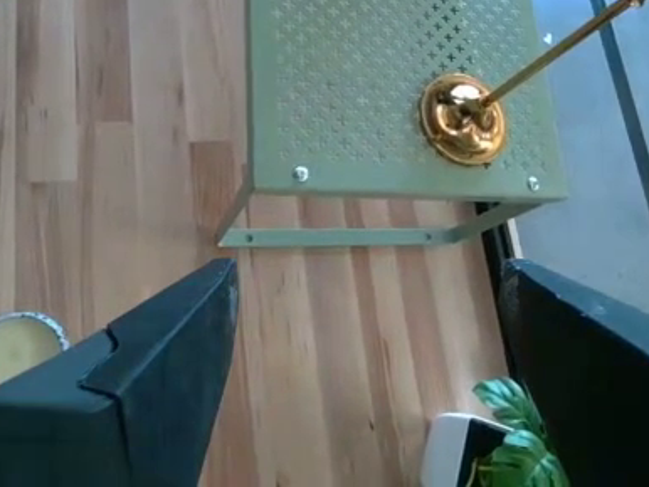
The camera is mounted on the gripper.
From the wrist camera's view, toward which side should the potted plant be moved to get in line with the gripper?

Left

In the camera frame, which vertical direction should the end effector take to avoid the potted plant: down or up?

Up

